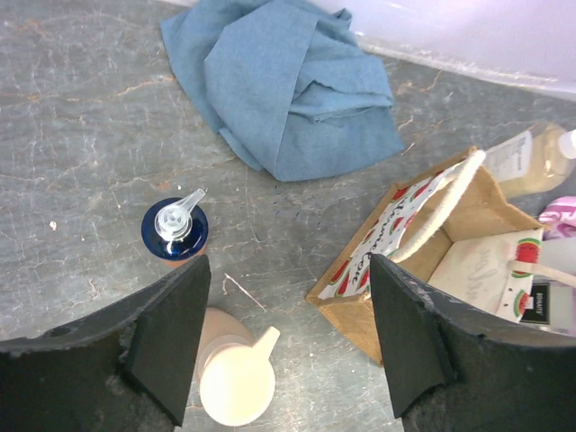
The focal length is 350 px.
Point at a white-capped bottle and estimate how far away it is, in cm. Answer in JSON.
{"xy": [535, 161], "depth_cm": 42.4}
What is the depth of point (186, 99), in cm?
46.5
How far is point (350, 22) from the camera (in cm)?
51.0
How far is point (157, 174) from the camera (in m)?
0.436
